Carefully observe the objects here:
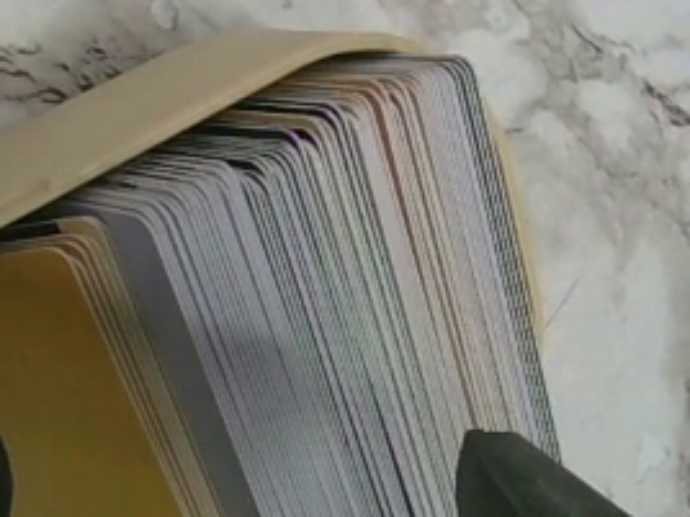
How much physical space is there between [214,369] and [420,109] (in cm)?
5.0

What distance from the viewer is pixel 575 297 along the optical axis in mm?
295

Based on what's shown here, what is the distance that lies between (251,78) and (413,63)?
0.087 feet

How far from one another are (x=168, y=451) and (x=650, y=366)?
0.637 ft

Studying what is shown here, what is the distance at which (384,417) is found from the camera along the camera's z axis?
17.8cm

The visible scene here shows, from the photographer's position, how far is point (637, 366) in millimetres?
318

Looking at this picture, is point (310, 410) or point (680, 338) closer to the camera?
point (310, 410)

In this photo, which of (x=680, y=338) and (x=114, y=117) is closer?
(x=114, y=117)

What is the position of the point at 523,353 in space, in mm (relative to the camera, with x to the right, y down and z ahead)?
(31, 17, 197)

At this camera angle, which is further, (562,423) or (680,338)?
(680,338)

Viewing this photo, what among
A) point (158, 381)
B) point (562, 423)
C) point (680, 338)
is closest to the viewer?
point (158, 381)

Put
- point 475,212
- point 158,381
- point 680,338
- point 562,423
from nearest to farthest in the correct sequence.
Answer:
point 158,381, point 475,212, point 562,423, point 680,338

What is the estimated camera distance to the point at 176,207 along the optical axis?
0.492 ft

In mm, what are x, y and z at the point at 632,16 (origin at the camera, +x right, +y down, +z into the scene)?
(71, -60, 285)

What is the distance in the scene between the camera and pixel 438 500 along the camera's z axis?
0.189m

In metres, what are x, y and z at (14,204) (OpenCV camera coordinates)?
(-0.045, -0.007, 0.148)

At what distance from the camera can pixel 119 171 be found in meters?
0.162

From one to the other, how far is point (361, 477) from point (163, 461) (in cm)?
3.3

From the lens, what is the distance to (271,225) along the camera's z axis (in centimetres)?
15.9

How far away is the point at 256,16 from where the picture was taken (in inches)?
8.61

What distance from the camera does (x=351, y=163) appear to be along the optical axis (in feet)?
0.543

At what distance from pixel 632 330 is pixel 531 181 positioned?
2.50 inches

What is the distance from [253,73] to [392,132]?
0.023 meters
